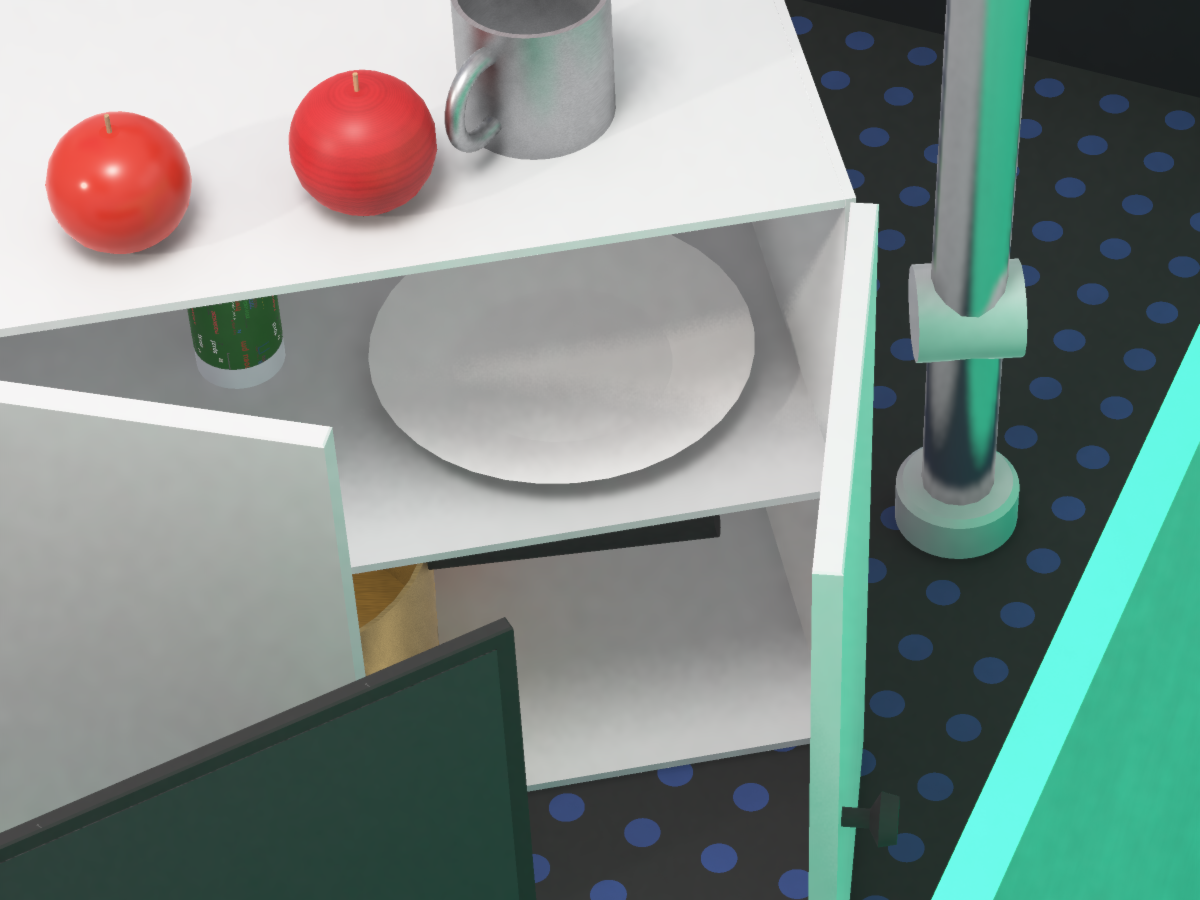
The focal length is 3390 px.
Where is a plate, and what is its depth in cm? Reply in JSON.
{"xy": [564, 359], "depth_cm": 190.4}
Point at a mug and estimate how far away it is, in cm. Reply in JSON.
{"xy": [531, 76], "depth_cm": 167.4}
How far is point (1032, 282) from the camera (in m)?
2.254
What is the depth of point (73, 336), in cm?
193.8
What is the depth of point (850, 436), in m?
1.568
